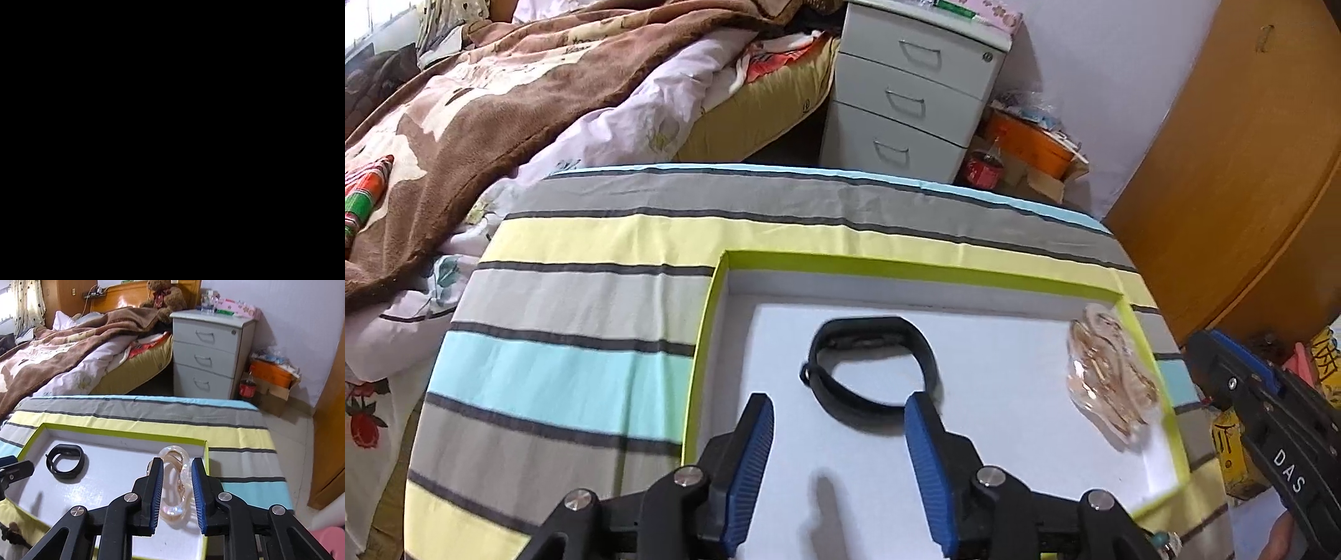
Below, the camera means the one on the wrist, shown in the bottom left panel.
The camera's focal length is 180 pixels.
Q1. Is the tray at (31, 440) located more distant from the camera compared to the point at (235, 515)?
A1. Yes.

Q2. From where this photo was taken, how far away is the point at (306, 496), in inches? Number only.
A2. 24.5

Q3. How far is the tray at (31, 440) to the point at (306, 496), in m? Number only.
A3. 1.033

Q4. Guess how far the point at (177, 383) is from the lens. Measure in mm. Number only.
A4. 1112

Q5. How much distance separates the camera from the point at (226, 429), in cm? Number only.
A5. 28.1

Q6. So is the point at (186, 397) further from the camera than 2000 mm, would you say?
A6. No.

